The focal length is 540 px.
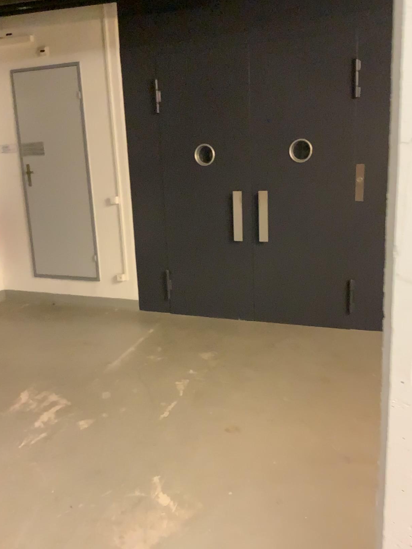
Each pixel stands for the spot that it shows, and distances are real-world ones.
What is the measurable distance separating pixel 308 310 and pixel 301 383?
1.26 m

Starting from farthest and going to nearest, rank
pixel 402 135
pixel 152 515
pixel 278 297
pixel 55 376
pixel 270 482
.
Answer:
1. pixel 278 297
2. pixel 55 376
3. pixel 270 482
4. pixel 152 515
5. pixel 402 135

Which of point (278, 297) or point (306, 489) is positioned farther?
point (278, 297)

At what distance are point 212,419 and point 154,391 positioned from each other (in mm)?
575

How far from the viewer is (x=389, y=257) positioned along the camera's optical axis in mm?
719

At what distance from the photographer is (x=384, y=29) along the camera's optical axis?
164 inches

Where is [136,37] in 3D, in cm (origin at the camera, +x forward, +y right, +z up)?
(494, -63, 216)

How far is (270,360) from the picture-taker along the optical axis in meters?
4.11

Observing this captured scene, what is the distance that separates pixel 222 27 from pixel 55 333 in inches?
120

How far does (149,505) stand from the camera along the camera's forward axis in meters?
2.45

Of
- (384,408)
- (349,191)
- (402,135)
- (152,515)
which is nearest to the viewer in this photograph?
(402,135)

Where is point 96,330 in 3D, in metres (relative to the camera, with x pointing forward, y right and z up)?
(4.94, -1.00, -0.51)

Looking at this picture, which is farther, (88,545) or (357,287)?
(357,287)

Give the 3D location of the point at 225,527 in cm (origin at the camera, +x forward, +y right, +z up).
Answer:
(228, 8, -107)

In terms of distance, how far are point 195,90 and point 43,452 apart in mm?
3291

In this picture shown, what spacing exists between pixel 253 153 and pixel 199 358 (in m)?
1.84

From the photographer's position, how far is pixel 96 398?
3.56m

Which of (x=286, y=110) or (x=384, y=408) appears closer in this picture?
(x=384, y=408)

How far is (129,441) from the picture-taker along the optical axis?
300 cm

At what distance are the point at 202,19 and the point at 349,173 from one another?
184cm

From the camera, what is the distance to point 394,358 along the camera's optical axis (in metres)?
0.73

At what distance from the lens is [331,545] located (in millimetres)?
2152

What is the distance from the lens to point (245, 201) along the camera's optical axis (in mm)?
4850
